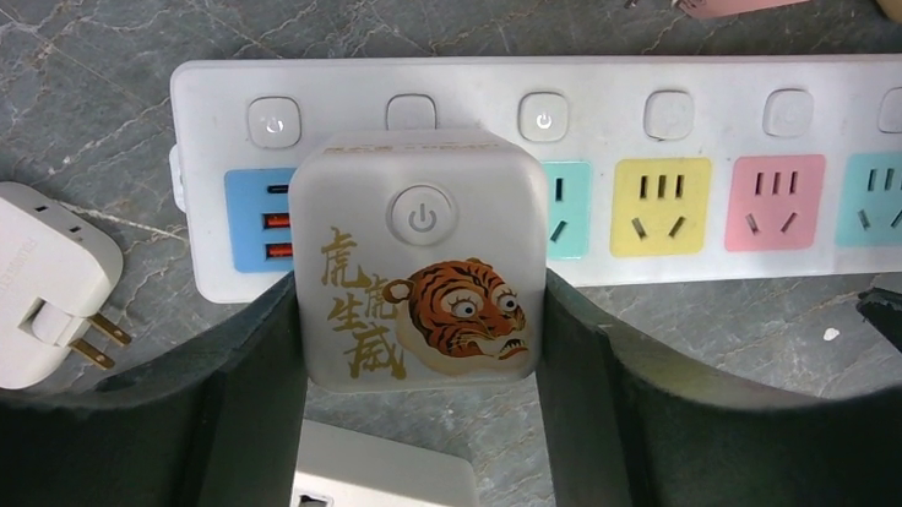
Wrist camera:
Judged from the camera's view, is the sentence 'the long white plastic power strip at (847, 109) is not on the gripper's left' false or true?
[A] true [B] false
A
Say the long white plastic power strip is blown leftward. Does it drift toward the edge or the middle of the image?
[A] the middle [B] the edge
A
